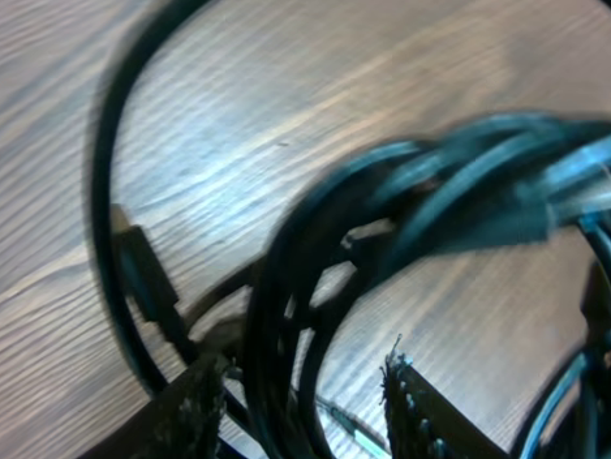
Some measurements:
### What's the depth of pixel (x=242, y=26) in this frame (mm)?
About 299 mm

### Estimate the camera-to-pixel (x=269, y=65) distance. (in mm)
About 301 mm

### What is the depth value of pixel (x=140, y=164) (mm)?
About 278 mm

